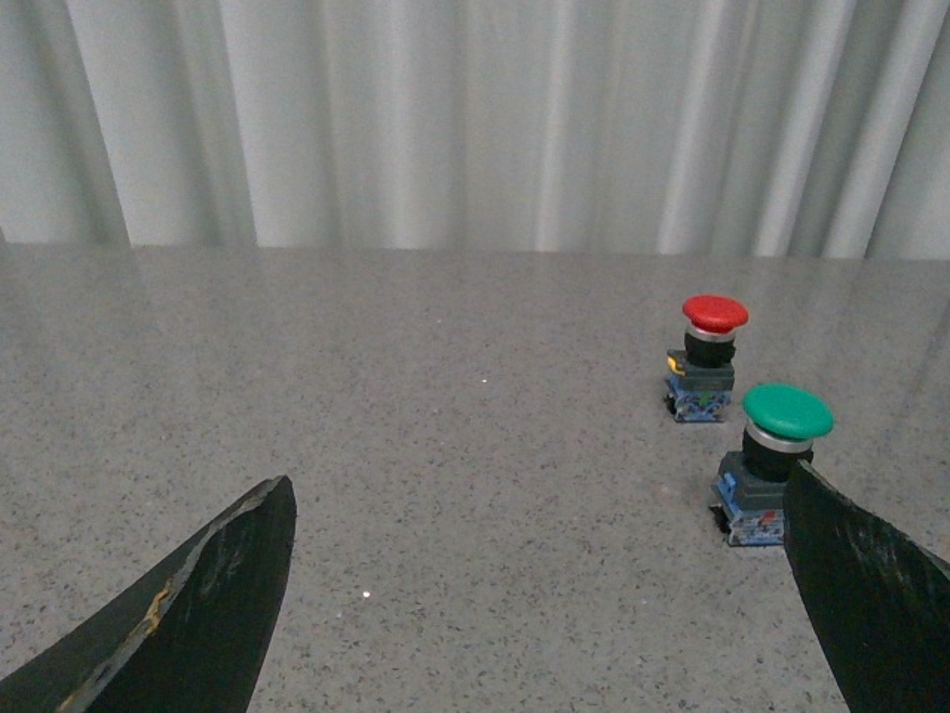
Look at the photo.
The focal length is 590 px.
Q1. Please tell me the depth of the red-capped button at x=705, y=357 as seen from the camera.
A1. 362 millimeters

Q2. Determine whether the green-capped button at x=774, y=462 is positioned to the right of the gripper in the frame.
A2. yes

